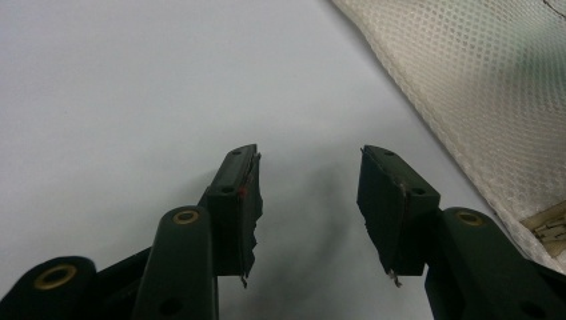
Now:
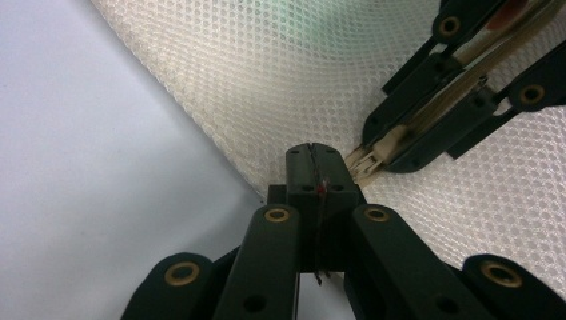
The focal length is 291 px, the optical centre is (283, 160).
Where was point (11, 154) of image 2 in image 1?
[297, 124]
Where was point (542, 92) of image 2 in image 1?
out of view
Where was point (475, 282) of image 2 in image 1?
on the gripper
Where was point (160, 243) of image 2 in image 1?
hidden
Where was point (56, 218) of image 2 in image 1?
[331, 180]
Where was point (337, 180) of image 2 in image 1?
on the gripper
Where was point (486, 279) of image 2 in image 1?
on the gripper
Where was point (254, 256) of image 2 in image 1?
on the gripper
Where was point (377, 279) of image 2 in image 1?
on the gripper
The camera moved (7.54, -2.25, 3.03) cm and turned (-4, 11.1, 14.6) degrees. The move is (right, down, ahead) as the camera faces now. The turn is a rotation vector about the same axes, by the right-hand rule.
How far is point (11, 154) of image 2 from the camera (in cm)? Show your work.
Match in image 1: (297, 124)
Lens distortion: small
Without the rotation = (297, 124) rotated by (4, -11.1, -14.6) degrees = (228, 108)
Disparity in x = 228 − 11 = 217 px
Pixels from centre = 228 − 283 = -55 px
Depth = (focal length × move right − pixels from centre × move ahead) ÷ disparity = (291 × 7.54 − (-55) × 3.03) ÷ 217 = (2194.14 − (-166.65)) ÷ 217 = 2360.79 ÷ 217 = 10.9 cm
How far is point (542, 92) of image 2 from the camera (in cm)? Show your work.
Match in image 1: out of view, so can't triangulate
Depth ≈ 8.5 cm
